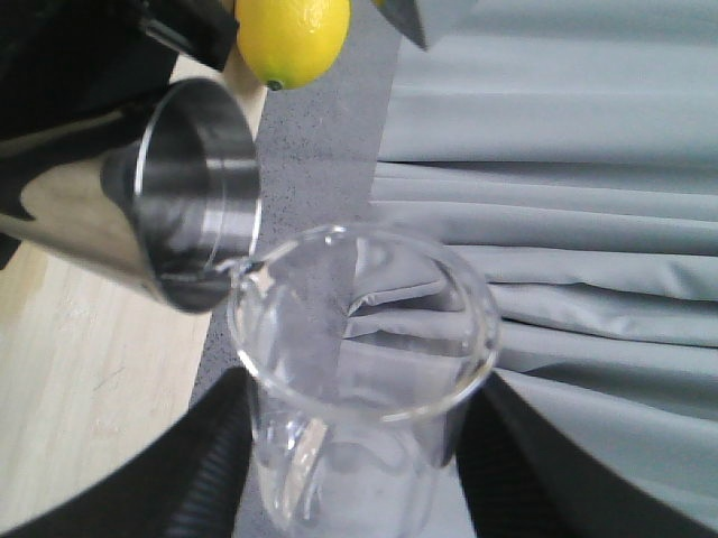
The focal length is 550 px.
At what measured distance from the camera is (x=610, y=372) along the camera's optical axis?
56.6 centimetres

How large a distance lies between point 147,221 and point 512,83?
66.0 cm

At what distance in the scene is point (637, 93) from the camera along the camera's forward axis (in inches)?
25.31

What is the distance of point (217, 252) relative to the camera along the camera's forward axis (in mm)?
146

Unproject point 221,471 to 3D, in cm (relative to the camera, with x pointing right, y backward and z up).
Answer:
(-2.3, -8.8, -3.4)

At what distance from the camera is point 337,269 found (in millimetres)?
117

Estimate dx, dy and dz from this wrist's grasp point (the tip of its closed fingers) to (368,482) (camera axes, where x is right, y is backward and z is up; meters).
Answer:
(0.000, 0.001, -0.016)

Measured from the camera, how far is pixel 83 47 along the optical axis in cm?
14.4

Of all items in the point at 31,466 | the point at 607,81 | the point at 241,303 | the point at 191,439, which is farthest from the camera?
the point at 607,81

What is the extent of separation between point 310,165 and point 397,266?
399 mm

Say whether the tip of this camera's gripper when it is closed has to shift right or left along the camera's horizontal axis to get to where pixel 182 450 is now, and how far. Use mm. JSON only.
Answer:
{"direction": "left", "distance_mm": 27}

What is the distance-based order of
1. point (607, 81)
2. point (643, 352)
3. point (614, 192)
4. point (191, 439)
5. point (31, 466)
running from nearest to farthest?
point (191, 439), point (31, 466), point (643, 352), point (614, 192), point (607, 81)

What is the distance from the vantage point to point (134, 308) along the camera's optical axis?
0.898 ft

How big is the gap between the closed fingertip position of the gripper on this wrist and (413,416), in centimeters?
3.3

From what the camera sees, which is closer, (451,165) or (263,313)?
(263,313)

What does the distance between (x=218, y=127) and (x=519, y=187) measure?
1.799ft

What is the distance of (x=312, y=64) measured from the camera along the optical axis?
304 mm

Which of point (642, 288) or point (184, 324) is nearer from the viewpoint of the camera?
point (184, 324)

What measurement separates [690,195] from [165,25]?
580 mm

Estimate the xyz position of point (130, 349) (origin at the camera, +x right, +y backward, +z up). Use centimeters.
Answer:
(-11.6, -27.5, -4.6)

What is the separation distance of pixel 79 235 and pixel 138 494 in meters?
0.075

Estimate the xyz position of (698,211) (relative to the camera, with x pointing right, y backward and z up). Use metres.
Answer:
(0.349, -0.576, 0.048)

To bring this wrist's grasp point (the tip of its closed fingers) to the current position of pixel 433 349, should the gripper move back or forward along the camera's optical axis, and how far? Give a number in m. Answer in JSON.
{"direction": "forward", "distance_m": 0.028}

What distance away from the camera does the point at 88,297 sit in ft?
0.803

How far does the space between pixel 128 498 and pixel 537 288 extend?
0.568 m

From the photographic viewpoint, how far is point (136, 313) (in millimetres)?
276

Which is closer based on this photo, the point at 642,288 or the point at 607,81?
the point at 642,288
